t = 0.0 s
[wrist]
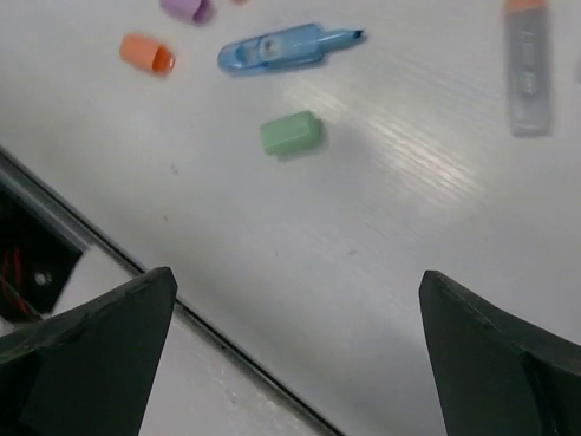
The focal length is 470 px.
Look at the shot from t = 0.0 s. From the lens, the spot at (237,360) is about three hundred forty-nine millimetres away.
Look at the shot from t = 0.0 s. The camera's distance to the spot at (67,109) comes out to four hundred thirty-six millimetres.
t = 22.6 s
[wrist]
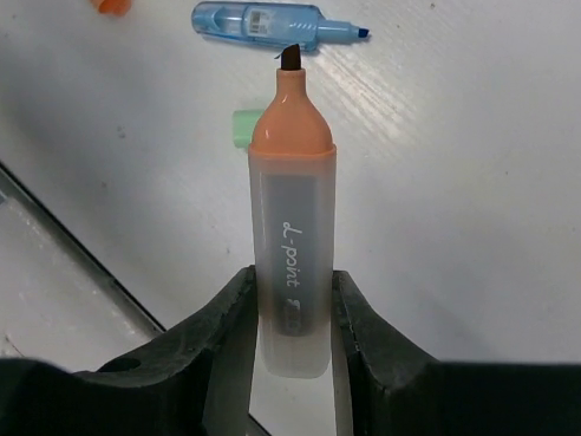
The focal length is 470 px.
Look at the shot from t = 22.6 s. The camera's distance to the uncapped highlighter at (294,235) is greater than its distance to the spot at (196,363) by fifty-two millimetres.
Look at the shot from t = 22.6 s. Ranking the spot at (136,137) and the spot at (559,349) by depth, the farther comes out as the spot at (136,137).
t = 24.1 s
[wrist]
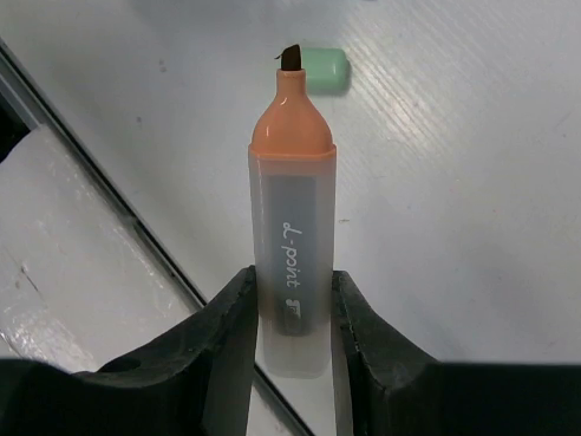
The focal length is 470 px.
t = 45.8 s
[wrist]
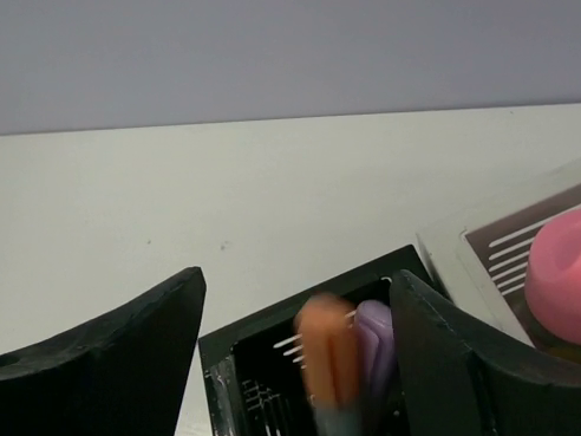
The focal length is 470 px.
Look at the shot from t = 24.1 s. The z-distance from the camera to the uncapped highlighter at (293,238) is one hundred twenty-nine millimetres.
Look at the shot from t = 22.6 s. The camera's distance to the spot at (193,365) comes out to seventy-five millimetres.
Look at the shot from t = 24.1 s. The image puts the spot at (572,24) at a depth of two hundred fifty millimetres.
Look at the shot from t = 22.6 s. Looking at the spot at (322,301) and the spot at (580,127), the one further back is the spot at (580,127).
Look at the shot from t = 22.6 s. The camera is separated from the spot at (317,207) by one hundred twenty-five millimetres.
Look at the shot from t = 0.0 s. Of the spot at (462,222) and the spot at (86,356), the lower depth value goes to the spot at (86,356).
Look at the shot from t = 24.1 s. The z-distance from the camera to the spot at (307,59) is two hundred seventy-nine millimetres.
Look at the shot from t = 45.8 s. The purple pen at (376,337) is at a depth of one hundred eighty-eight millimetres.
